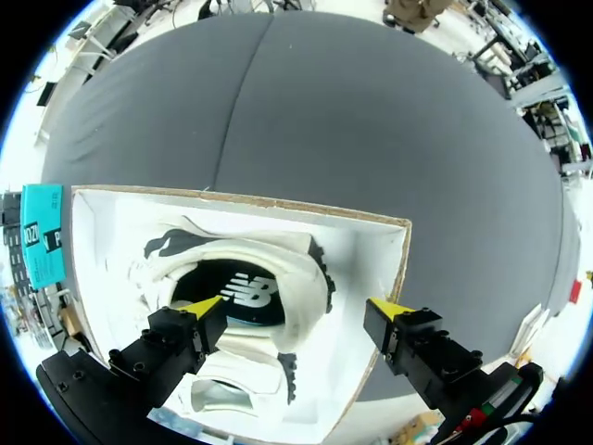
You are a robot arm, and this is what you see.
For point (303,133) versus the box wall at (375,255), closer to the camera is the box wall at (375,255).
The range from the camera to point (389,210) is 8.2in.
Point (460,245) sits 8.2in from the camera.
The range from the camera to point (207,318) is 3.1in.
By my estimate, point (134,216) is 8.6in from the camera.
The z-distance from the camera to point (211,83) is 8.0in.
